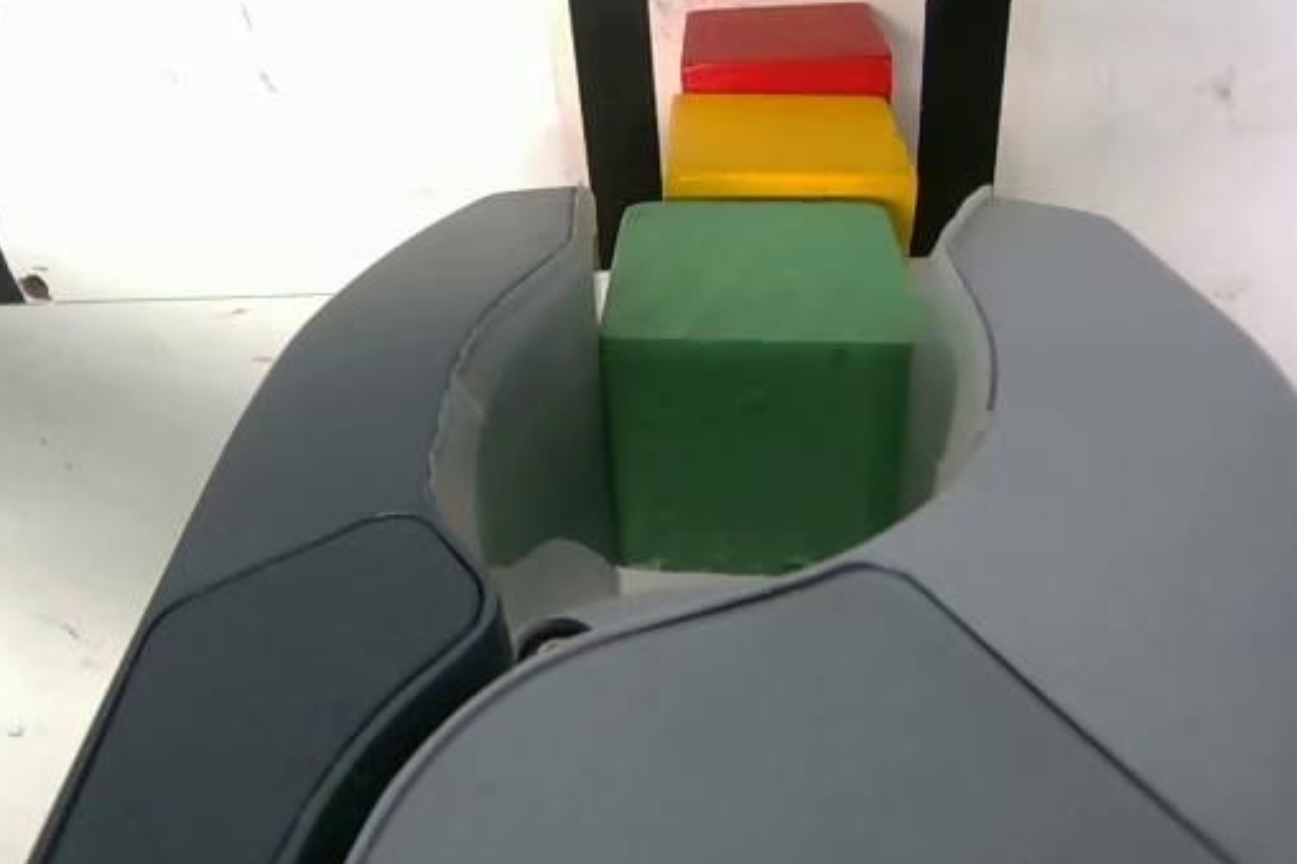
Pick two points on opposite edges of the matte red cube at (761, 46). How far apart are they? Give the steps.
Actual size ≈ 4.2 cm
Opposite edges: (685, 44), (891, 52)
Size in pixels = √((891 - 685)² + (52 - 44)²) = 206 px
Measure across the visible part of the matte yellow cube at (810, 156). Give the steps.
Actual size ≈ 4.5 cm
Opposite edges: (672, 126), (916, 179)
Size in pixels = √((916 - 672)² + (179 - 126)²) = 250 px
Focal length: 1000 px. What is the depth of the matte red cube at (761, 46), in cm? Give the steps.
Distance = focal length × actual size / size in pixels = 1000 × 4.2 / 206 = 20.4 cm
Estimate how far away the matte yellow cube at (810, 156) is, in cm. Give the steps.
Distance = focal length × actual size / size in pixels = 1000 × 4.5 / 250 = 18.0 cm
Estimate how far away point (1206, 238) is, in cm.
23.8
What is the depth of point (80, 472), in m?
0.319
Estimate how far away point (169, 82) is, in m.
0.248
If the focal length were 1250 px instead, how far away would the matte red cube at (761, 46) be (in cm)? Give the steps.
Distance = focal length × actual size / size in pixels = 1250 × 4.2 / 206 = 25.5 cm
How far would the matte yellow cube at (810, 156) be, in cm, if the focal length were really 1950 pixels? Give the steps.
Distance = focal length × actual size / size in pixels = 1950 × 4.5 / 250 = 35.1 cm
